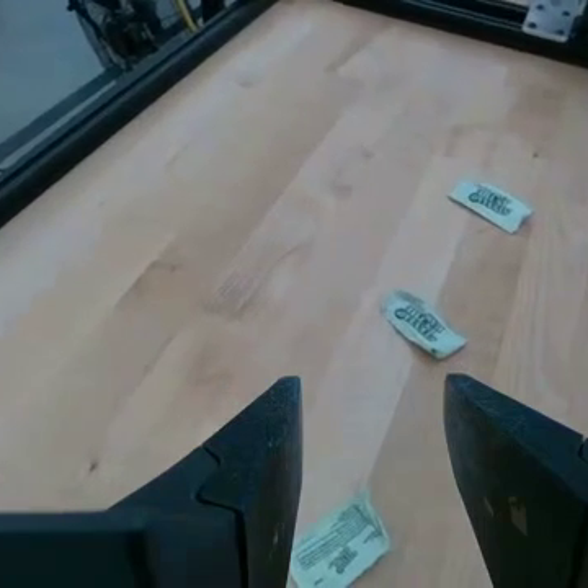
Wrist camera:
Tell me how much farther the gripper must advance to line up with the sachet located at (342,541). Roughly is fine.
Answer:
approximately 11 centimetres
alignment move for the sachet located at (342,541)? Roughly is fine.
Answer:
0 centimetres to the left, 14 centimetres down
